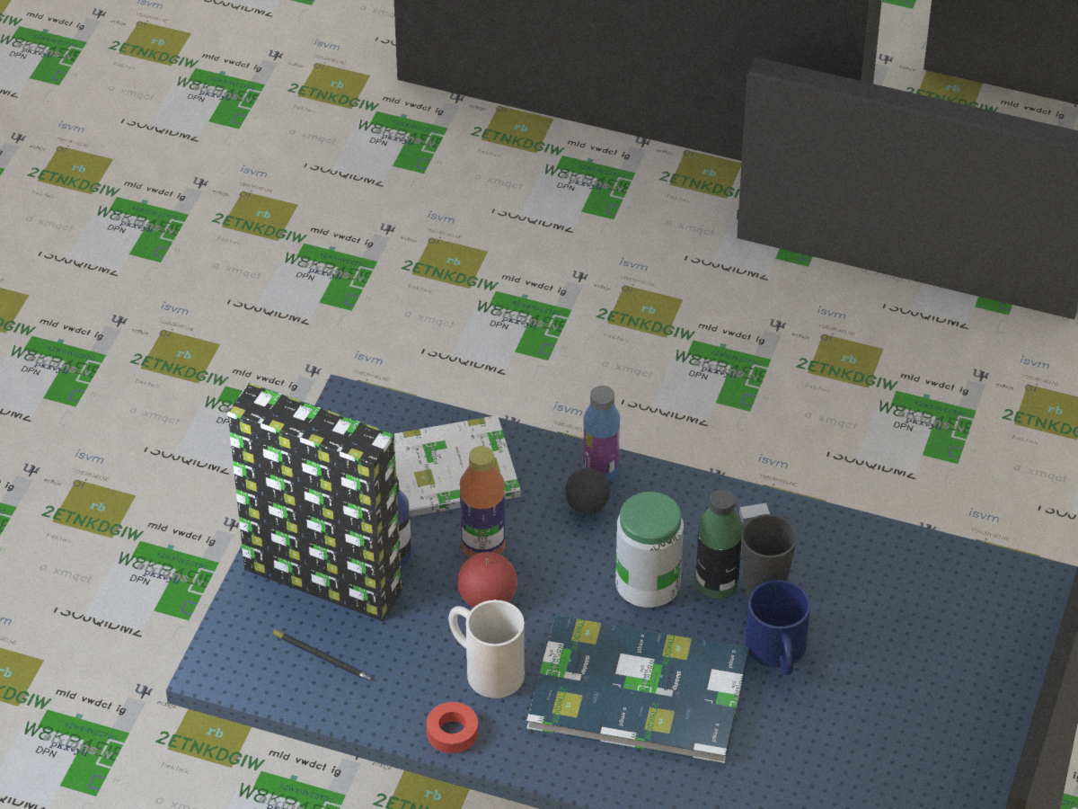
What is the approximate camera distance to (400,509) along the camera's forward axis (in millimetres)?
3978

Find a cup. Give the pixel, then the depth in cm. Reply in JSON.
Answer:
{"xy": [766, 550], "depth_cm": 399.6}

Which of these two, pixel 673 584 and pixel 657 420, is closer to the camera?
pixel 673 584

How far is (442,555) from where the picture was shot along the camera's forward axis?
4.059 meters

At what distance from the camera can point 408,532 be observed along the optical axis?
4019 mm

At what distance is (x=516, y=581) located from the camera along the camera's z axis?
3.984m

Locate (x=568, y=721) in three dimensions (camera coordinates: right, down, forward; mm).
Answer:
(34, 372, 3871)

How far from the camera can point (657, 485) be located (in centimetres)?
413.5

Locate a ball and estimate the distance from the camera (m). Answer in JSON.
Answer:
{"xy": [587, 491], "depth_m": 4.063}

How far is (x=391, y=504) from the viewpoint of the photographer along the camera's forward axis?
152.65 inches

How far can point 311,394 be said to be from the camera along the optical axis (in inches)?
201.08

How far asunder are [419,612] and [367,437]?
0.976 ft

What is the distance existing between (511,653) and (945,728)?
0.520 metres

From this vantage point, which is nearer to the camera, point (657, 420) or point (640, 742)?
point (640, 742)

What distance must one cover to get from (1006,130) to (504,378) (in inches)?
33.87

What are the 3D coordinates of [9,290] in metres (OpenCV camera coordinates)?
(-0.845, -0.181, 5.256)

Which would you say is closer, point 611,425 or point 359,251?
point 611,425

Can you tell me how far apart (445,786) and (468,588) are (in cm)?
72.5

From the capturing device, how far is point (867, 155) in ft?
16.731
